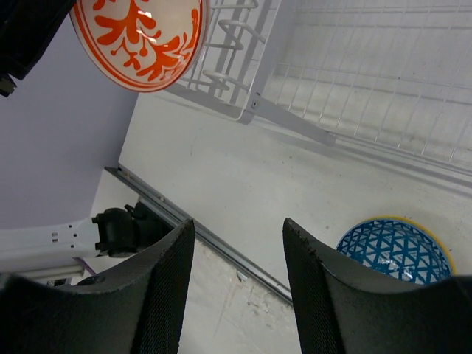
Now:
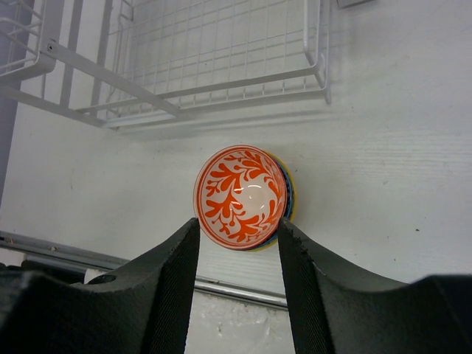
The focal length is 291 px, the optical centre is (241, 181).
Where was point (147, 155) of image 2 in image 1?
[276, 156]
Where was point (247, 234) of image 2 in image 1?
hidden
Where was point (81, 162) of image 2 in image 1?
[205, 133]
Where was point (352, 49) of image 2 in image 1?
out of view
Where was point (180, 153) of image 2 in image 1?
[314, 170]
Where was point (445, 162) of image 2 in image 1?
out of view
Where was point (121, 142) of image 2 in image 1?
[251, 130]
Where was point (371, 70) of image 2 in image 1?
out of view
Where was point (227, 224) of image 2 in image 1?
hidden
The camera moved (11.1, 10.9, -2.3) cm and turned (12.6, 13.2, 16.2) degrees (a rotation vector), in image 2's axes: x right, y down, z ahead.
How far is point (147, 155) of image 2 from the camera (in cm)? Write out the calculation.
Same point in image 1: (276, 156)
Lens distortion: small
With the camera's turn undone = (276, 156) rotated by (-12.6, -13.2, -16.2) degrees = (210, 220)
Disparity in y = 220 − 155 = 65 px
Pixels from centre = 220 − 181 = 39 px
Depth = (focal length × move down − pixels from centre × move ahead) ÷ disparity = (291 × 10.9 − 39 × (-2.3)) ÷ 65 = (3171.9 − (-89.7)) ÷ 65 = 3261.6 ÷ 65 = 50.2 cm
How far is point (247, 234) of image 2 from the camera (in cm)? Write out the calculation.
Same point in image 1: hidden, so can't triangulate
Depth ≈ 33.6 cm
